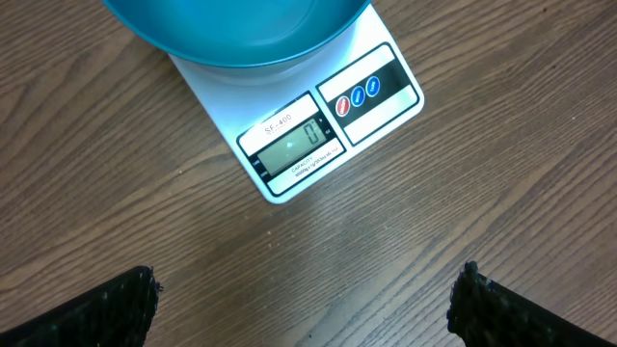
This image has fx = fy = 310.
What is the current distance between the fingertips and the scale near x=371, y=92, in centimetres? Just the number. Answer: 18.8
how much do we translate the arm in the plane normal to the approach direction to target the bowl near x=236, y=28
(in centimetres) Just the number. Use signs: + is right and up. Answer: [-5.4, 6.8]
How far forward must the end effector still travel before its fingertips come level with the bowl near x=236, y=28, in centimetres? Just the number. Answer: 18.3
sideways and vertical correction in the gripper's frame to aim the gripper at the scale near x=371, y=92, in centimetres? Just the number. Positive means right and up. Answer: [4.9, 2.2]
